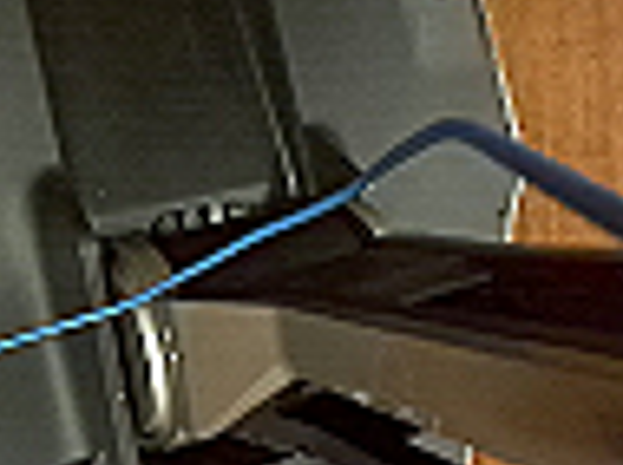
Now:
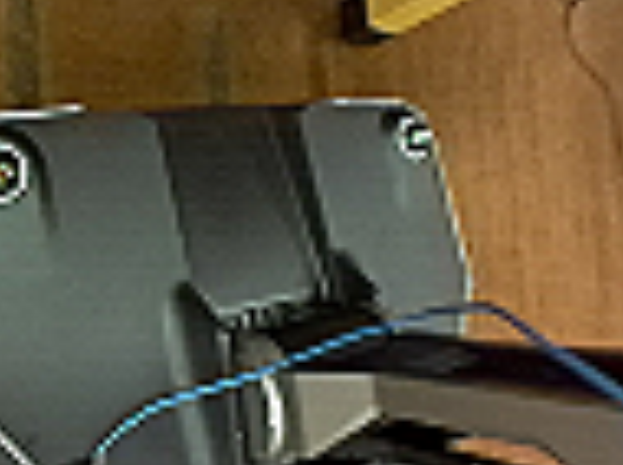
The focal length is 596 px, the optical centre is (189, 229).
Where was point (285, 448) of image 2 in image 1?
[172, 421]
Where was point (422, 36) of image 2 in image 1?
out of view
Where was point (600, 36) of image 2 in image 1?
out of view
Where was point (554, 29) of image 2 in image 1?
out of view
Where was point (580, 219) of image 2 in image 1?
out of view
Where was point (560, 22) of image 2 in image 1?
out of view
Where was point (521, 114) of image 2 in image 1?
out of view
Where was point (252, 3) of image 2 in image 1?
out of view
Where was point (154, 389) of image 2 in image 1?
out of view
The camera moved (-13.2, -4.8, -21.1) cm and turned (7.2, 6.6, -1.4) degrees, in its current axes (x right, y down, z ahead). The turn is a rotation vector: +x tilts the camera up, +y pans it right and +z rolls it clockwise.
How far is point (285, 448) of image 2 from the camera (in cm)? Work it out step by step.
In image 1: (172, 421)
Lens distortion: small
Without the rotation = (172, 421) rotated by (-7.2, -6.6, 1.4) degrees = (94, 509)
Disparity in x = 94 - 285 = -191 px
Pixels from centre = 94 - 189 = -95 px
Depth = (focal length × move right - pixels from centre × move ahead) / disparity = (596 × (-13.2) - (-95) × (-21.1)) / (-191) = (-7867.2 - 2004.5) / (-191) = -9871.7 / (-191) = 51.7 cm
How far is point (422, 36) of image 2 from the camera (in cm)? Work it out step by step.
In image 1: out of view, so can't triangulate
Depth by eye ≈ 125.6 cm
